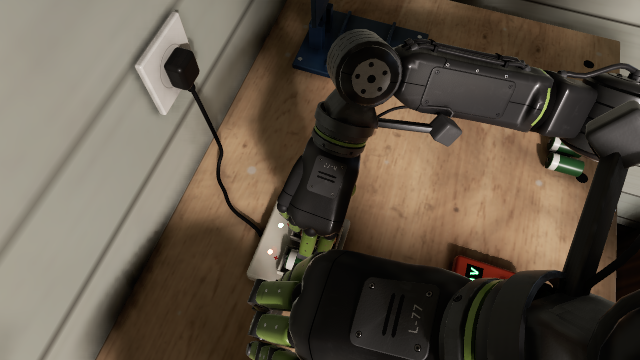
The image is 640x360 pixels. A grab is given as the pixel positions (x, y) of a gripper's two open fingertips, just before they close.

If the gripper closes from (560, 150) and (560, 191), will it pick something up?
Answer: No

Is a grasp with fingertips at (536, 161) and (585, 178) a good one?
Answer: Yes

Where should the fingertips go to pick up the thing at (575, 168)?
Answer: [[539, 157], [583, 178]]

